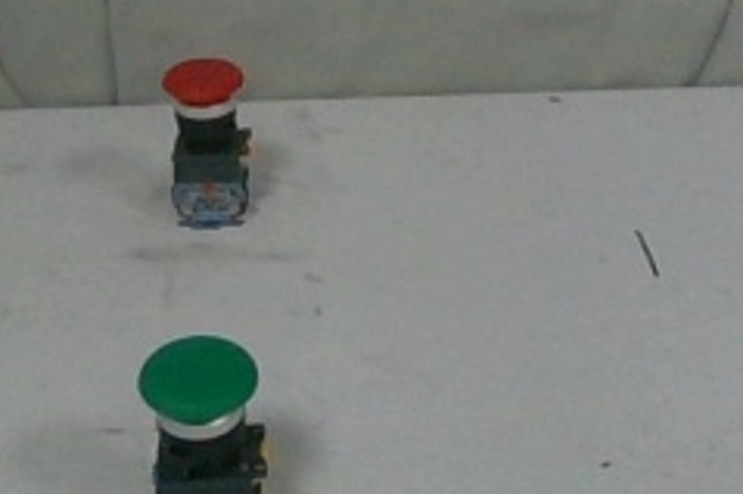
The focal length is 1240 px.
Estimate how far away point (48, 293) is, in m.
0.56
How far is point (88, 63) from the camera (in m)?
0.70
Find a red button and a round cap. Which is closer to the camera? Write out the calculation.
Red button: at (200, 82), depth: about 58.0 cm
Round cap: at (200, 383), depth: about 39.2 cm
Comparison: 39.2 < 58.0
Answer: round cap
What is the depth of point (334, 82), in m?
0.71
